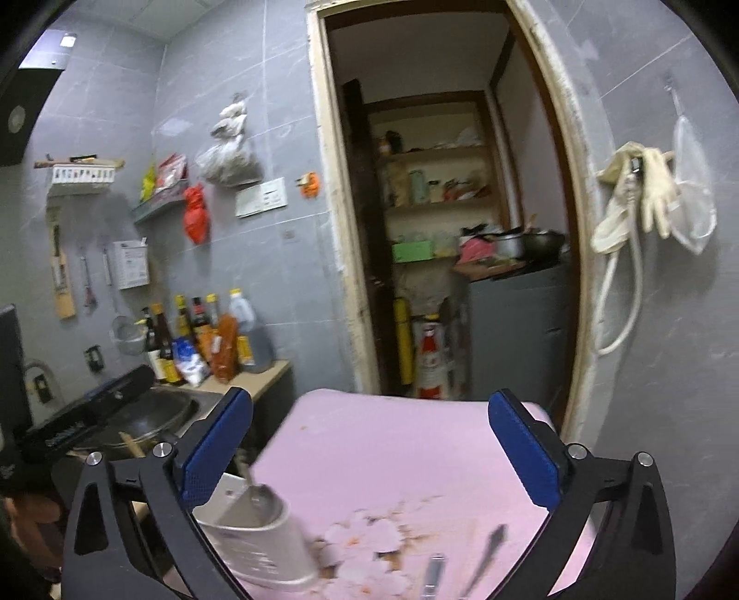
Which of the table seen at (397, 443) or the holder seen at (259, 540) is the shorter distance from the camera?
holder
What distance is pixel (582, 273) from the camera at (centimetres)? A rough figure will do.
66
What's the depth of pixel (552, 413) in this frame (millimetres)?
957
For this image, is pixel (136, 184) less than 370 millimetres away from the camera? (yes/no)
No
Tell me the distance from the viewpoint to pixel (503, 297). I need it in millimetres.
1032
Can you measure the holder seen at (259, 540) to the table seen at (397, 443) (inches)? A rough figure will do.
12
